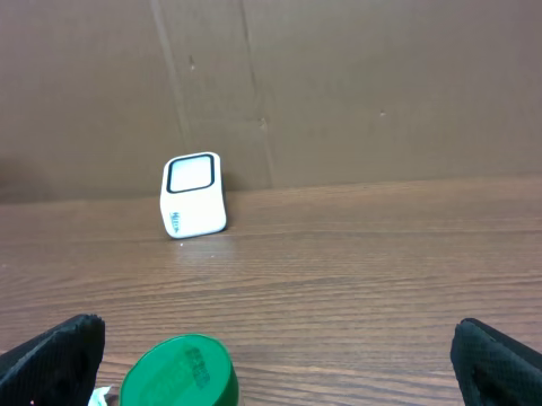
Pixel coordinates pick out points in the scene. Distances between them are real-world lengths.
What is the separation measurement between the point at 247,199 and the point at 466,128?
0.366 metres

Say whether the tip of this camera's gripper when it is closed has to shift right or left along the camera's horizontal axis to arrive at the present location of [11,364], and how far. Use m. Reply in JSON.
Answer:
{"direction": "left", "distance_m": 0.049}

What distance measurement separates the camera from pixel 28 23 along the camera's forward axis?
62.6 centimetres

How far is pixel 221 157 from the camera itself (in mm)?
661

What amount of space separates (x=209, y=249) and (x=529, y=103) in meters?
0.505

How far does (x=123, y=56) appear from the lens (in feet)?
2.023

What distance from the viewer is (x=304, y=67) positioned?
563mm

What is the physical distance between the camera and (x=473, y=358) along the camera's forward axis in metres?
0.084

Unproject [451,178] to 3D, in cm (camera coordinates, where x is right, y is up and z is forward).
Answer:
(29.4, 4.0, 58.9)

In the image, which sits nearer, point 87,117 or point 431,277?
point 431,277

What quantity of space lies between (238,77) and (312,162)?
186 mm

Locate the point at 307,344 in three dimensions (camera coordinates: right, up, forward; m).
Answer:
(0.033, -0.127, 0.328)

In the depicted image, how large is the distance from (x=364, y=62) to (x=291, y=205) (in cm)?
24.3

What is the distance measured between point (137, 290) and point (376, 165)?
0.411 meters

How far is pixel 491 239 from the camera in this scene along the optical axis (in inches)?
16.68

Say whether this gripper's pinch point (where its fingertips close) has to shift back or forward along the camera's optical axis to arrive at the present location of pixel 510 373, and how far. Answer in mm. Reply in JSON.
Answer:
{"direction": "back", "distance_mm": 24}

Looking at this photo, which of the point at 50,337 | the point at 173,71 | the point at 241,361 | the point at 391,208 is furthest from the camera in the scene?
the point at 173,71

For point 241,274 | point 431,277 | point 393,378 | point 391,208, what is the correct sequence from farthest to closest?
point 391,208
point 241,274
point 431,277
point 393,378

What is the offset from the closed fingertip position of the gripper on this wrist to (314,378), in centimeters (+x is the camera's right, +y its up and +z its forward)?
(3.3, -10.8, 20.0)

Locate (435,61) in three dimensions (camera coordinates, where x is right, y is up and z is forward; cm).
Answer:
(23.8, 20.5, 52.1)

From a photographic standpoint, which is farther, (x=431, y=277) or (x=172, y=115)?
(x=172, y=115)

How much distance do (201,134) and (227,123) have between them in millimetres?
55

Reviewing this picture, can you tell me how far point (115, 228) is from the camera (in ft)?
2.008

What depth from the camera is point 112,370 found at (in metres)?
0.335

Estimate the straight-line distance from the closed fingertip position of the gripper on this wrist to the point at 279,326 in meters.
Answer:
0.272

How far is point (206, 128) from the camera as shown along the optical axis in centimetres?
64.2

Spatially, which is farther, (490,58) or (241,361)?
(490,58)
